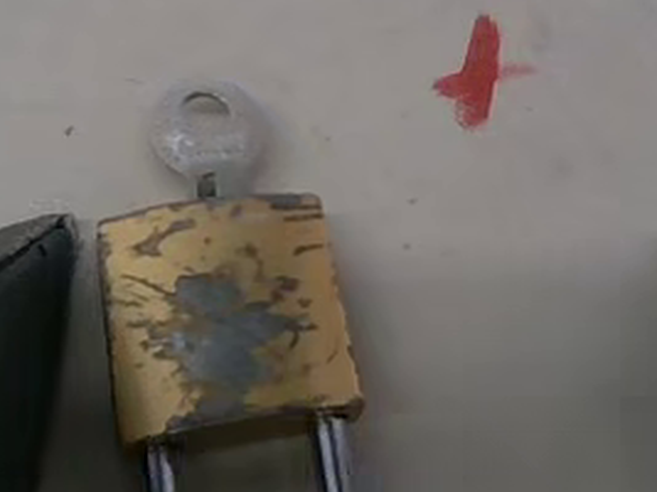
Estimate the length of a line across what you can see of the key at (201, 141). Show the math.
Actual size: about 1.3 cm
Opposite edges: (151, 141), (269, 141)
Size in pixels = 269 - 151 = 118 px
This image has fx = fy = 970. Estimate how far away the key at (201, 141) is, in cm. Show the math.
Distance = focal length * actual size / size in pixels = 970 * 1.3 / 118 = 10.7 cm
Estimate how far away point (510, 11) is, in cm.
12.0
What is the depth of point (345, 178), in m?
0.110
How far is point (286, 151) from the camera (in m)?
0.111
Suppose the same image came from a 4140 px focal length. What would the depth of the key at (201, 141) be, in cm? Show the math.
Distance = focal length * actual size / size in pixels = 4140 * 1.3 / 118 = 45.6 cm
